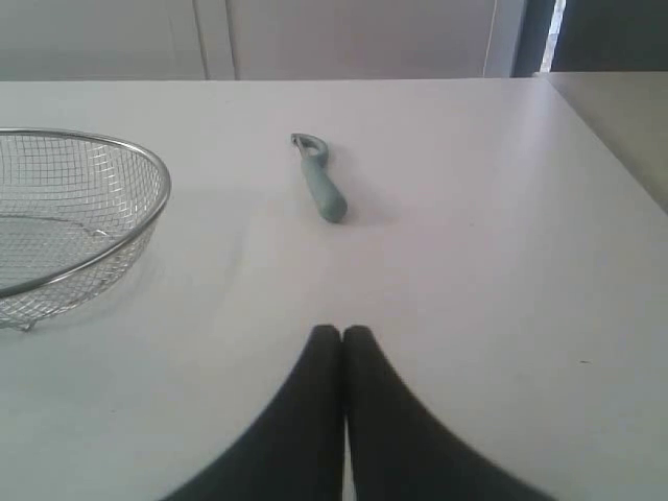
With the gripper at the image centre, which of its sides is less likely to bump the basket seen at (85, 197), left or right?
Right.
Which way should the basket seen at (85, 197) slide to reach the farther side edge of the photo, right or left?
Right.
